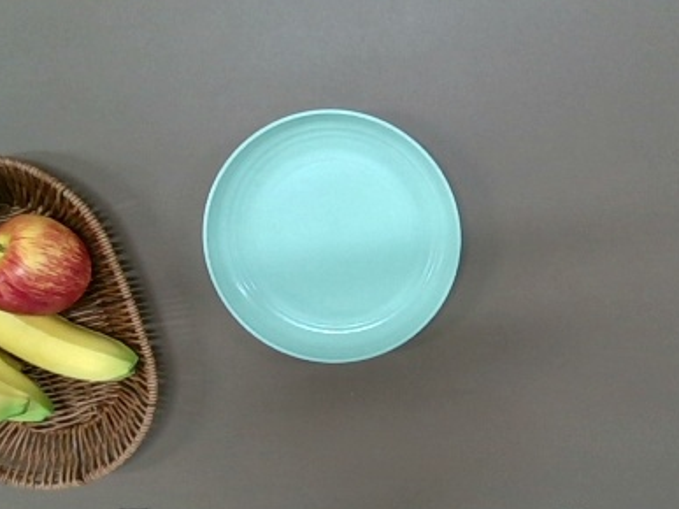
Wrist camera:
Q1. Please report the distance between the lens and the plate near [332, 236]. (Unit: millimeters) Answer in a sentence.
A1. The scene depth at the plate near [332, 236] is 543 mm.

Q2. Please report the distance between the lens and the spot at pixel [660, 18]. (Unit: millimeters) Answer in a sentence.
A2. The scene depth at the spot at pixel [660, 18] is 489 mm.

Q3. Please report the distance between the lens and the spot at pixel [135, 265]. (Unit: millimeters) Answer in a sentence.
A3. The scene depth at the spot at pixel [135, 265] is 567 mm.

